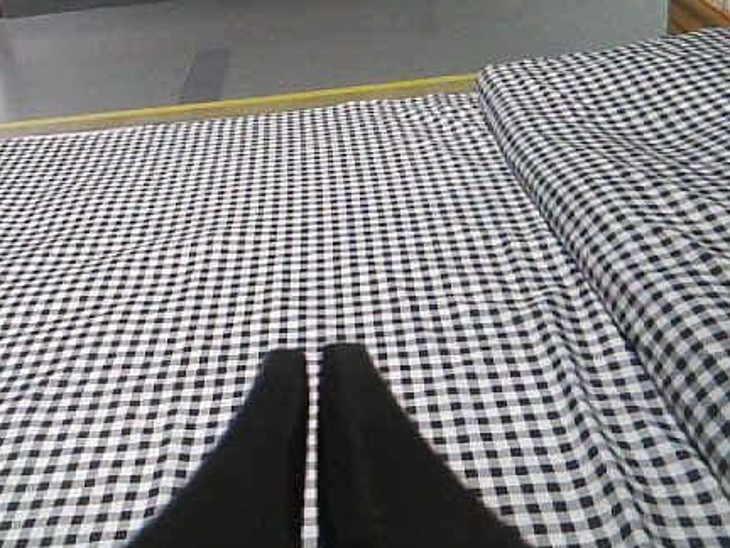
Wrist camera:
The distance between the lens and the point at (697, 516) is 26.4 inches.
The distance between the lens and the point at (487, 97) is 52.7 inches.
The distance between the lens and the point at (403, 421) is 3.8 inches.
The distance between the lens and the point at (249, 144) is 53.8 inches.
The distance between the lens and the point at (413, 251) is 40.4 inches.
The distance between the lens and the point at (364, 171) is 48.5 inches.
